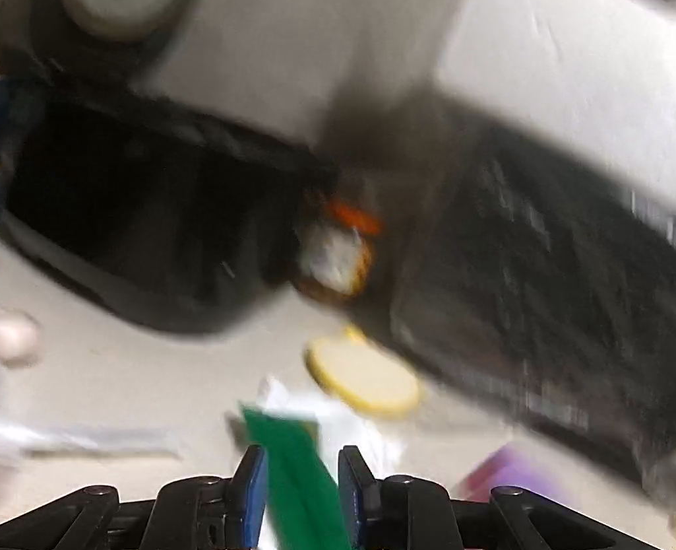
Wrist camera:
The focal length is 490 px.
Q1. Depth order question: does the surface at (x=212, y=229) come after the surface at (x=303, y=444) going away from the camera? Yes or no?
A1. yes

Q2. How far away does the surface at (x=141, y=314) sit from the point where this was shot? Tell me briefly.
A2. The depth at the surface at (x=141, y=314) is 383 millimeters.

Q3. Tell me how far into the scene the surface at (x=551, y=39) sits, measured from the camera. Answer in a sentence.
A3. The surface at (x=551, y=39) appears at a camera distance of 365 millimeters.

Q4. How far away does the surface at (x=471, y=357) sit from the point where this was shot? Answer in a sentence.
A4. The camera sees the surface at (x=471, y=357) at a depth of 478 millimeters.

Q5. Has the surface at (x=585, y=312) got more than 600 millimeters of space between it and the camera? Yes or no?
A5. no

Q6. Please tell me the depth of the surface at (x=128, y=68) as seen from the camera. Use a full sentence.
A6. The distance between the camera and the surface at (x=128, y=68) comes out to 526 millimeters.

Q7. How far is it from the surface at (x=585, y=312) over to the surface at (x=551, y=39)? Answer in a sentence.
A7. The estimated distance from the surface at (x=551, y=39) to the surface at (x=585, y=312) is 249 millimeters.

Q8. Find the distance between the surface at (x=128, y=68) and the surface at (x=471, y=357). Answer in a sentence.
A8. In the real scene, the surface at (x=128, y=68) and the surface at (x=471, y=357) are separated by 510 millimeters, point to point.

